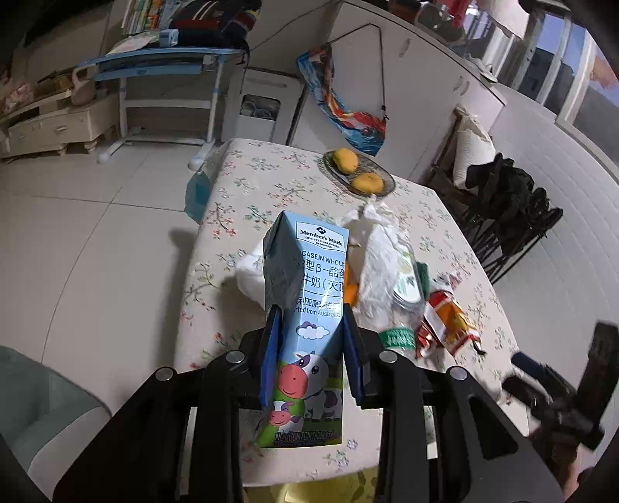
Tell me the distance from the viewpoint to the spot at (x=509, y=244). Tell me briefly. Approximately 79.0cm.
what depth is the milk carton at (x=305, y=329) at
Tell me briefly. 9.9cm, roughly.
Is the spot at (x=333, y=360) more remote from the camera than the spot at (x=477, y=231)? No.
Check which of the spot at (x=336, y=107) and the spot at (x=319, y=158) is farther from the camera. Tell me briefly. Probably the spot at (x=336, y=107).
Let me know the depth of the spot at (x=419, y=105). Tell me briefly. I'd say 101.9cm.
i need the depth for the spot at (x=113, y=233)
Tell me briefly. It's about 64.8cm away.
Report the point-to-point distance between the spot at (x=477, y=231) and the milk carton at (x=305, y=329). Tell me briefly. They're about 145.3cm apart.
